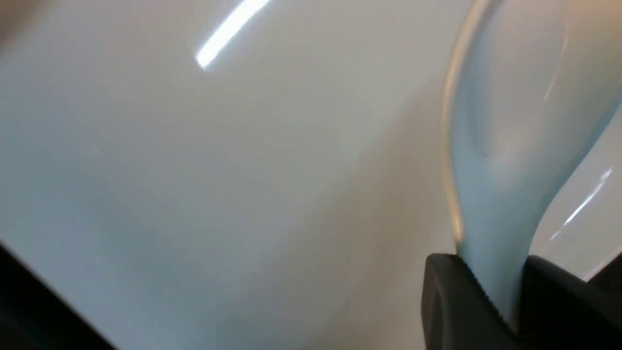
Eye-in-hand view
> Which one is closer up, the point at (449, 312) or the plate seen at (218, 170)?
the point at (449, 312)
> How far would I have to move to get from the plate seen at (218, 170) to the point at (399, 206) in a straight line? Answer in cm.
8.1 centimetres
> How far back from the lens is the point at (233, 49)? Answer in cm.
17.6 centimetres
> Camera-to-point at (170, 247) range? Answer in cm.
19.0 centimetres
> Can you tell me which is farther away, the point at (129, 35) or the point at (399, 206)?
the point at (399, 206)
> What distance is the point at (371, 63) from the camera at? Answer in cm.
18.1 centimetres
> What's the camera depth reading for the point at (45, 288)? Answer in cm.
18.0 centimetres
